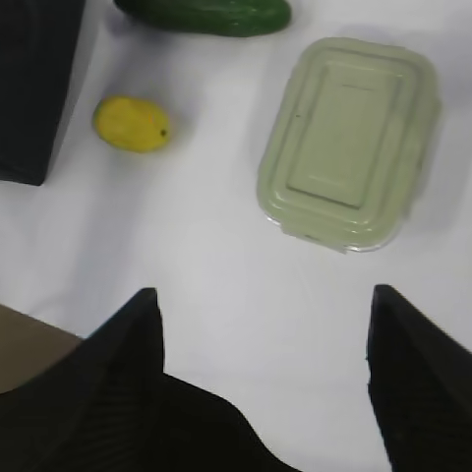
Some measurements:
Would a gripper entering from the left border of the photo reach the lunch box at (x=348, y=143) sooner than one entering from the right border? No.
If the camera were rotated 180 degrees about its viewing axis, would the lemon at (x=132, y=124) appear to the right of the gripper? Yes.
